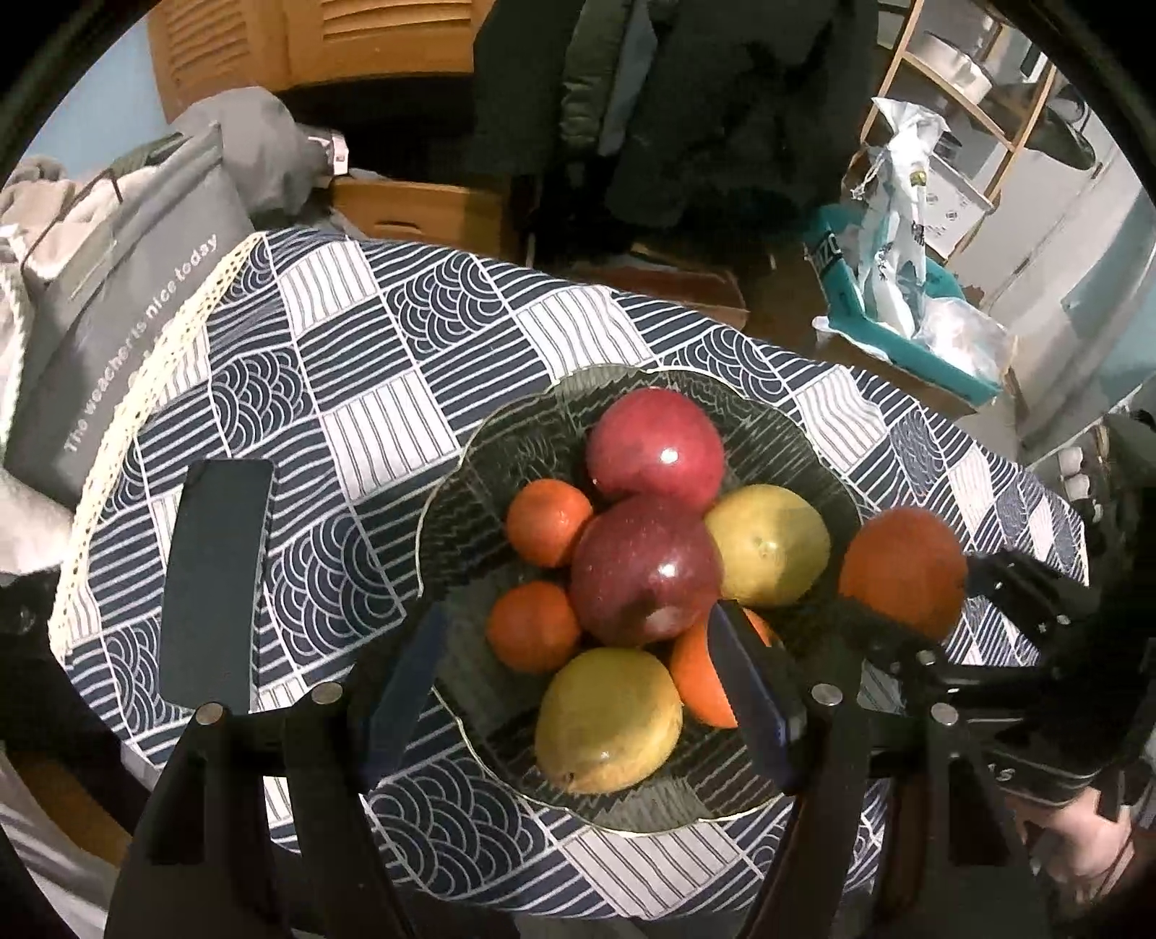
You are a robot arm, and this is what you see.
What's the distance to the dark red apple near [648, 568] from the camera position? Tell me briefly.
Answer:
Estimated at 17.4 cm.
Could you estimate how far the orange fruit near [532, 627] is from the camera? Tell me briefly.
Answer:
I'd say 19.0 cm.
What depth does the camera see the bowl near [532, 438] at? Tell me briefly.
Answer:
26.5 cm, roughly.
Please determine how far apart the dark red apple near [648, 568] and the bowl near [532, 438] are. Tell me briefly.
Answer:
12.3 cm or so.
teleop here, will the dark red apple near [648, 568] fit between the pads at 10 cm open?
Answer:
Yes
